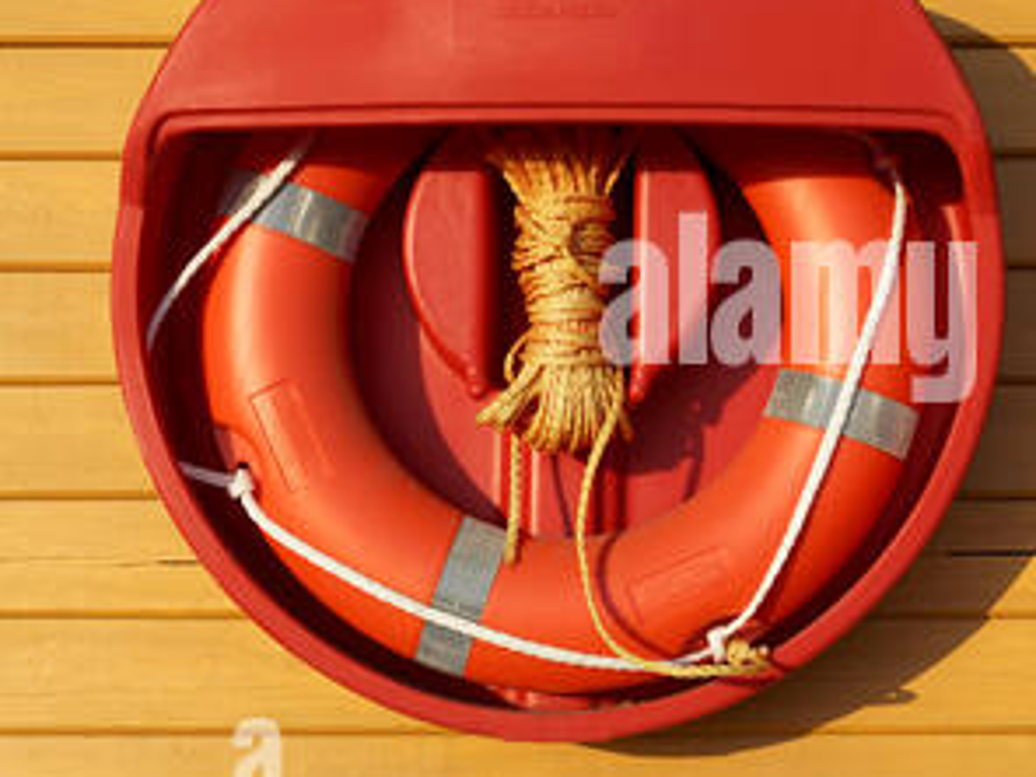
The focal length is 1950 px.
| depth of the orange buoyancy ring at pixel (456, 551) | 2.07 meters |
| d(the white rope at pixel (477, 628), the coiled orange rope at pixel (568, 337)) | 0.32 meters |
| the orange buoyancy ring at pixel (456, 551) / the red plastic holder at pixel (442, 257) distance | 0.31 meters |
